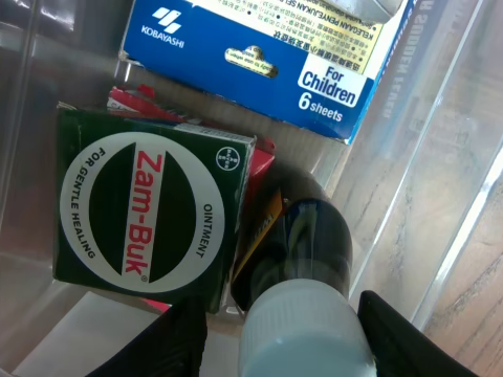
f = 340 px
camera depth of the green Zam-Buk box seen at column 152, row 177 (cm): 10.8
estimated width of the green Zam-Buk box seen at column 152, row 177 (cm): 6.0
straight-line distance the blue box seen at column 283, row 56 to the green Zam-Buk box seen at column 152, row 177 (cm): 7.0
